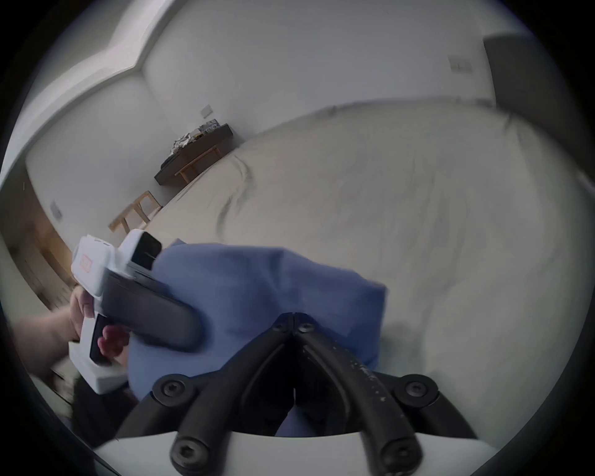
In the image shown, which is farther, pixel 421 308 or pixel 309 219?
pixel 309 219

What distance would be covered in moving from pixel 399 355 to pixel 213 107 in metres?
2.057

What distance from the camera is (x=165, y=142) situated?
162.3cm

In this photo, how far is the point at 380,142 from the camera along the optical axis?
330 mm

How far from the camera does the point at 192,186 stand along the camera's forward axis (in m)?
0.832

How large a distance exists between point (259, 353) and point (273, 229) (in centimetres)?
19.0

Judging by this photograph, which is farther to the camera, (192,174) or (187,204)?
(192,174)

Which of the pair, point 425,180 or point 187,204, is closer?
point 425,180

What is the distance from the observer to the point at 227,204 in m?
0.376

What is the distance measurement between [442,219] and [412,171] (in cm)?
11.0

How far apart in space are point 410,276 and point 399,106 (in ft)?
2.893

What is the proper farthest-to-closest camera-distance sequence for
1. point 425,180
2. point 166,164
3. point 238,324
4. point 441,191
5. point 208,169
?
point 166,164
point 208,169
point 425,180
point 441,191
point 238,324

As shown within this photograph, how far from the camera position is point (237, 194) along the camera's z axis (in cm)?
39.8

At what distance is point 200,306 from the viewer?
0.112 meters

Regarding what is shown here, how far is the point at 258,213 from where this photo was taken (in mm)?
291

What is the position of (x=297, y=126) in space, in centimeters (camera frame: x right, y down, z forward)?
(-0.4, -61.7, 84.8)

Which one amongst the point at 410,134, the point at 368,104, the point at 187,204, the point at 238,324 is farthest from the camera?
the point at 368,104

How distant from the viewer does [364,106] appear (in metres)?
0.765

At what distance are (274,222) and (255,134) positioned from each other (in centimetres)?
156.4

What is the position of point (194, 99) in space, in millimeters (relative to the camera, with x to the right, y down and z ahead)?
(-1099, -1478, 1259)

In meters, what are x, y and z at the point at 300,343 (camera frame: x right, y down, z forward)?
(0.001, 0.050, 0.075)

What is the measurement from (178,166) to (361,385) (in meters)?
1.778

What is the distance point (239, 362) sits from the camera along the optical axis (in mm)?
57
